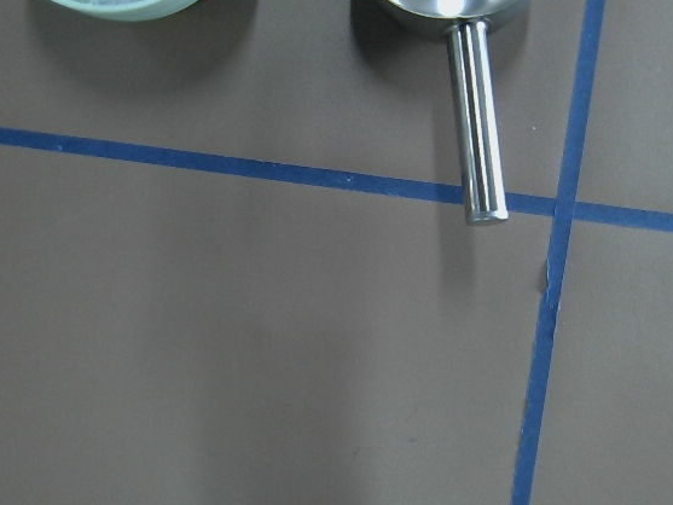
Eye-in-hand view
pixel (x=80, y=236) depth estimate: 32.4 centimeters.
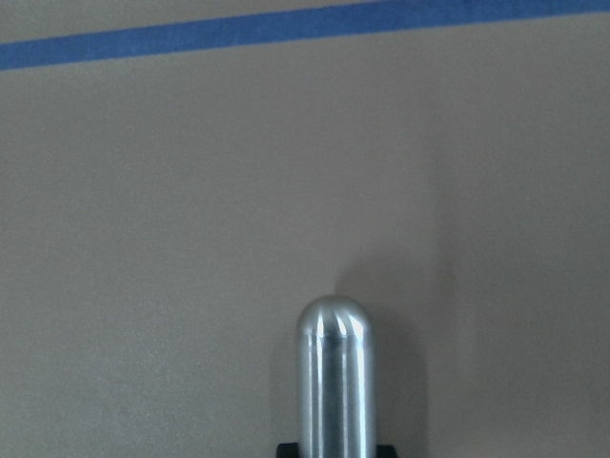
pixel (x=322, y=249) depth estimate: 15.3 centimeters.
